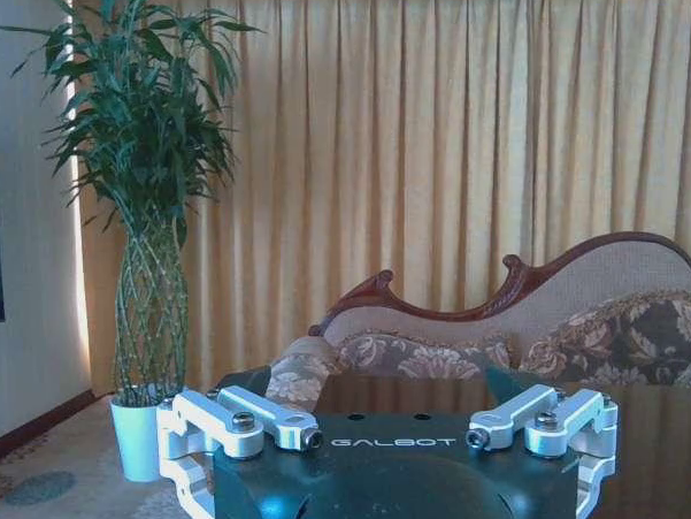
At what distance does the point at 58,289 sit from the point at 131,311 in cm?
77.2

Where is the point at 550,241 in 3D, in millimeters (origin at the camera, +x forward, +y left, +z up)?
(2472, -1130, 102)

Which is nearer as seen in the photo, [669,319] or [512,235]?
[669,319]

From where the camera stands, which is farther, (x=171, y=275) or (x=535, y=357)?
(x=171, y=275)

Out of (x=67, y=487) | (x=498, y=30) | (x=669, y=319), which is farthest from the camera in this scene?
(x=498, y=30)

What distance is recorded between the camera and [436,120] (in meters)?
2.46

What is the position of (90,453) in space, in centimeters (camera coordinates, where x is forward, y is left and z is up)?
(213.4, 120.7, -92.0)

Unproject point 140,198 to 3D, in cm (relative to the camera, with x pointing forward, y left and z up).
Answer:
(188.2, 84.1, 25.0)

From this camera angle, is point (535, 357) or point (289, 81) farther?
point (289, 81)

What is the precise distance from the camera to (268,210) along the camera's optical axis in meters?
2.58

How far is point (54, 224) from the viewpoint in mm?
2465

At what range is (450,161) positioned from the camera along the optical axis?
8.069 ft

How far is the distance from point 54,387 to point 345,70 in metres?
2.34

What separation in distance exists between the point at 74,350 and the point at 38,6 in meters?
1.82

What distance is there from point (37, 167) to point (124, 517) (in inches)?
68.68

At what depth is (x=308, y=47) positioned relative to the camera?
2.49 meters

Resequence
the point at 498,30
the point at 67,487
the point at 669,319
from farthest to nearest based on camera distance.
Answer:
1. the point at 498,30
2. the point at 67,487
3. the point at 669,319

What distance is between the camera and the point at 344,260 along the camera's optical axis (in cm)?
257.5

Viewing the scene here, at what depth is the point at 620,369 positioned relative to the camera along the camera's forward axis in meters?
1.62

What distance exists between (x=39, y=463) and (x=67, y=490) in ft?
1.03

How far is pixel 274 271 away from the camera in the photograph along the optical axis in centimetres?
262.5

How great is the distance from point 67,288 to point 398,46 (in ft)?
7.43

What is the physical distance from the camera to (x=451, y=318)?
200.0cm
